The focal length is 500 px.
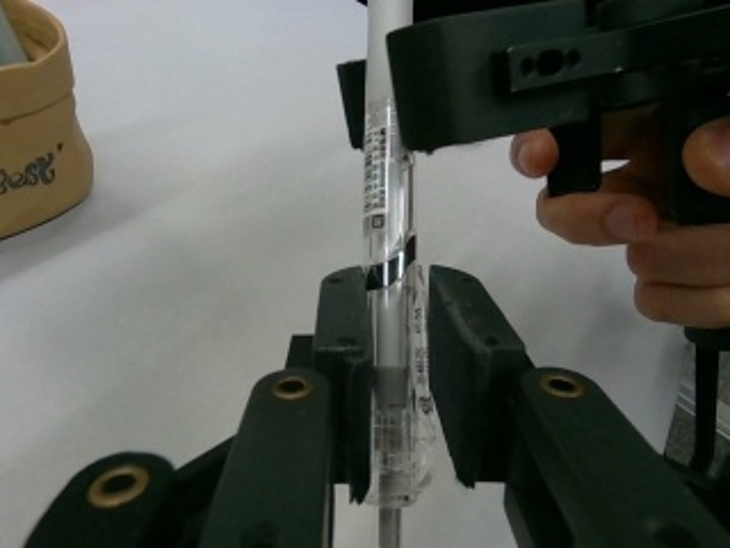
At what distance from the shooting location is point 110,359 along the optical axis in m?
0.194

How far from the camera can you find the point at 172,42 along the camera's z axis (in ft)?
1.175

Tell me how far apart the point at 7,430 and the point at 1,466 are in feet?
0.041

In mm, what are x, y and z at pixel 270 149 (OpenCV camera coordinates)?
(-59, -77, 306)

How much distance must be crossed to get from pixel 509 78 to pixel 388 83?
0.023 m

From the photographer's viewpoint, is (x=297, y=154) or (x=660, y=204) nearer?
(x=660, y=204)

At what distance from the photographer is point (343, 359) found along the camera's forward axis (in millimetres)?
73

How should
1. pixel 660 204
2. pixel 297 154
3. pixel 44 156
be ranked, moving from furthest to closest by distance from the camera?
pixel 297 154 → pixel 44 156 → pixel 660 204

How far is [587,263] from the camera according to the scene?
0.311 metres

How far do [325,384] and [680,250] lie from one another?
13.8cm

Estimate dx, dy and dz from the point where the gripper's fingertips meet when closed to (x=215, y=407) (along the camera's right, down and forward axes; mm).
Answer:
(-66, 45, 79)

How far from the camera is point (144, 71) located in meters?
0.326

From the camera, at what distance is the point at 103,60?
12.73 inches

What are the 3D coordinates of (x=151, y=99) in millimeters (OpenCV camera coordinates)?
(-135, -110, 309)

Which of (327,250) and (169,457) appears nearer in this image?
(169,457)

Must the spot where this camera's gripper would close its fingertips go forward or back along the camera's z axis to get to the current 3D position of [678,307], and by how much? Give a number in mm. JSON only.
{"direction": "forward", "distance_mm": 50}

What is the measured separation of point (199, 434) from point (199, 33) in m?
0.318

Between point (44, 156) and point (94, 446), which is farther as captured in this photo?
point (44, 156)

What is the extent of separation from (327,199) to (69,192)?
0.429 ft

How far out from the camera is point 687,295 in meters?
0.162

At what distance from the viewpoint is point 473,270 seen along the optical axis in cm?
28.0

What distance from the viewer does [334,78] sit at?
1.248 feet

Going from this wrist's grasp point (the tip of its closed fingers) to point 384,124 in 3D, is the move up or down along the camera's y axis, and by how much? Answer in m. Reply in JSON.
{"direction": "up", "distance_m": 0.037}

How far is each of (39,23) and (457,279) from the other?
0.713ft

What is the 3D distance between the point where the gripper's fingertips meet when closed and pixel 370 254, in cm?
2.4

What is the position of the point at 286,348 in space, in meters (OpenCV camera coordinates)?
(-0.035, 0.033, 0.217)

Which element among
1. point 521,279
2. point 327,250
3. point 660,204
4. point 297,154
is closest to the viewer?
point 660,204
